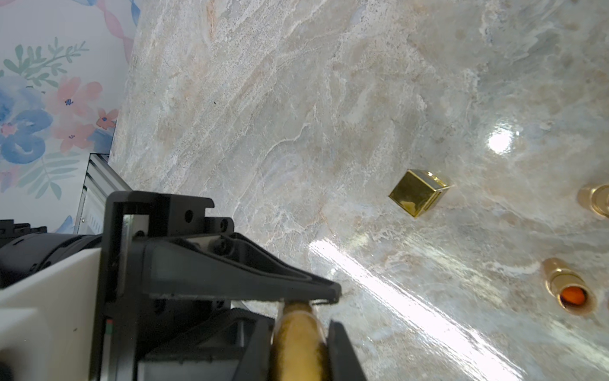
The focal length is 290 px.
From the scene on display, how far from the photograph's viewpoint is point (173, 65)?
0.45 m

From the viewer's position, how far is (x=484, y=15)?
229mm

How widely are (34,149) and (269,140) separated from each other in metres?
0.48

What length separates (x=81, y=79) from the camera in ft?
1.74

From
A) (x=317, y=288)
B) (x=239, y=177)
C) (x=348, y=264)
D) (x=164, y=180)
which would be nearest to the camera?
(x=317, y=288)

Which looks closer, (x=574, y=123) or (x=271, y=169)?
(x=574, y=123)

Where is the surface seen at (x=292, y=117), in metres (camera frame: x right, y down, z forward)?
(-0.014, -0.080, 0.334)

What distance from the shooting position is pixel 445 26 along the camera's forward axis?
24.4 centimetres

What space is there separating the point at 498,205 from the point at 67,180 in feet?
2.39

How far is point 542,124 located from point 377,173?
0.428ft

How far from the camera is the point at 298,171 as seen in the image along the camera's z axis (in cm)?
33.2

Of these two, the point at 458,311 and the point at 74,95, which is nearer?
the point at 458,311

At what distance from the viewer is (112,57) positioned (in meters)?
0.55

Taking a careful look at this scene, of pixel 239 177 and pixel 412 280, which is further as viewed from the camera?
pixel 239 177

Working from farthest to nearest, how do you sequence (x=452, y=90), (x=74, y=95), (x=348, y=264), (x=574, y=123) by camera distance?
(x=74, y=95) > (x=348, y=264) > (x=452, y=90) > (x=574, y=123)

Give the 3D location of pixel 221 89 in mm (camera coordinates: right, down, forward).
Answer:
(-116, -131, 395)

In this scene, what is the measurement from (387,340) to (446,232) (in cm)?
11.3

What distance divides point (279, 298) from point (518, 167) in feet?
0.69

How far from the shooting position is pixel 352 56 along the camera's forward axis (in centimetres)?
29.1

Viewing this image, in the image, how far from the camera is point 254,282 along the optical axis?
0.395ft

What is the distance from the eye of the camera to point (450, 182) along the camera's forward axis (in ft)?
0.82

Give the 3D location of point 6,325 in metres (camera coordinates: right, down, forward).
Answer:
(-0.073, 0.031, 0.073)

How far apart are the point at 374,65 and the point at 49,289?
278mm
